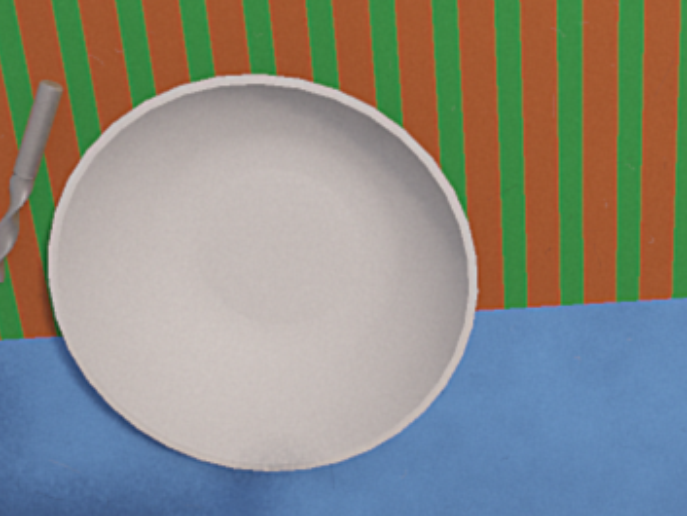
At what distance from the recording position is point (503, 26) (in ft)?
1.257

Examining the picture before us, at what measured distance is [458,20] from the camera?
1.258 feet

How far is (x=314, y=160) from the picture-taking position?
0.401 meters

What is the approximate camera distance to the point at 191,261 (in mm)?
419

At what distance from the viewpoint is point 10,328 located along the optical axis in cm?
43.8

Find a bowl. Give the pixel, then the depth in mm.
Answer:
(263,273), 419 mm

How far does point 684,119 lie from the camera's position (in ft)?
1.283

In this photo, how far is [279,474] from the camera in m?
0.457

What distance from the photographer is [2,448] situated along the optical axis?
0.459 metres
